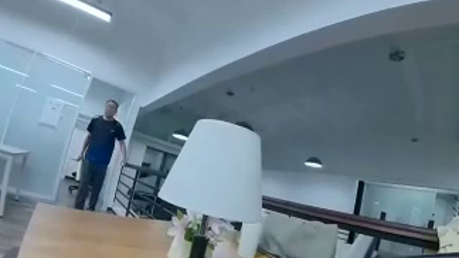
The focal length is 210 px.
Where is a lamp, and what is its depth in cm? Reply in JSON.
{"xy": [216, 175], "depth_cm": 36.1}
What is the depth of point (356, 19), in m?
1.08
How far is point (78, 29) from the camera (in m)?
2.94
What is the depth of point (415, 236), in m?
0.68
